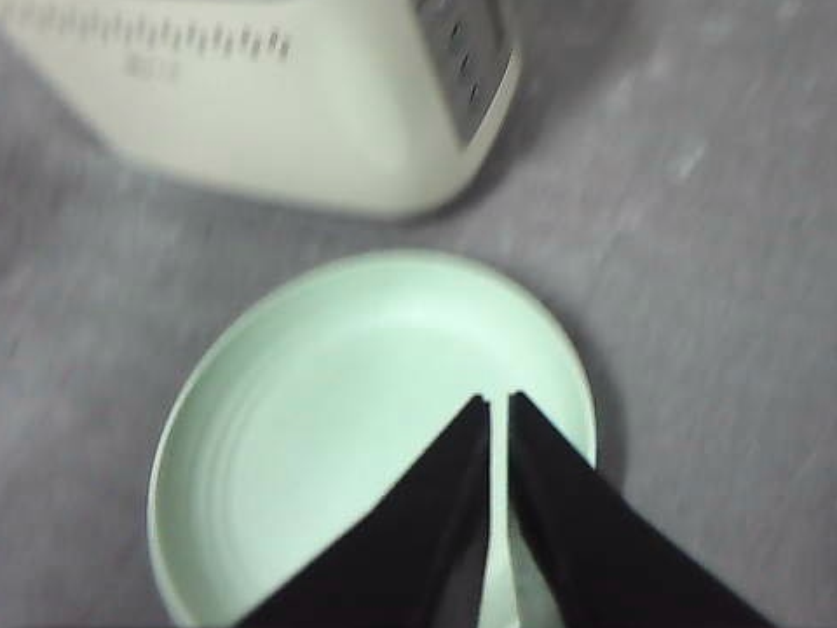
Question: Measuring the gap starting at the gripper and ending at the toaster, which direction would the ruler point, from the camera's view, right or left?
Answer: left

Question: If the camera were rotated 180 degrees about its viewing axis, would the toaster appear to the right of the gripper?
Answer: yes

